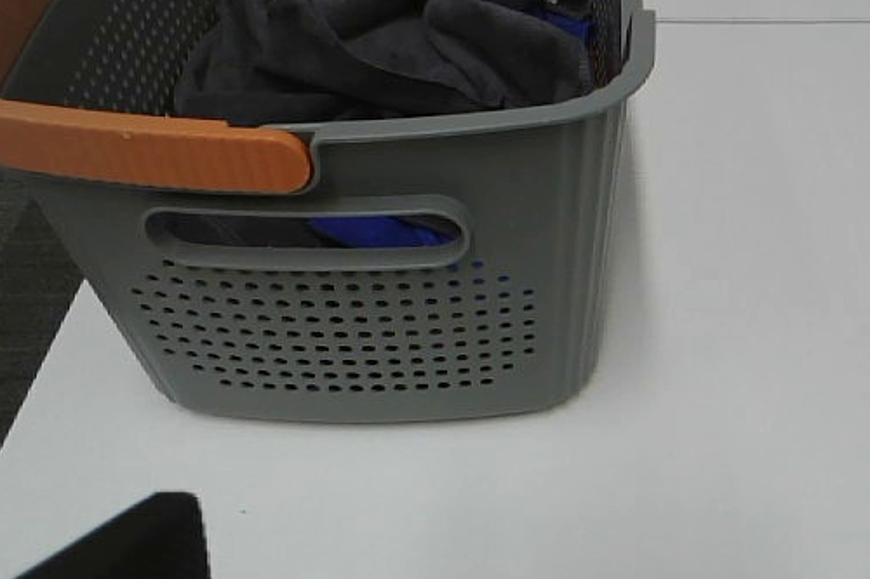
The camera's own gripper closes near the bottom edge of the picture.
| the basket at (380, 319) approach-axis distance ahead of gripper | 243 mm |
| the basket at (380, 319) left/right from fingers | left by 68 mm |
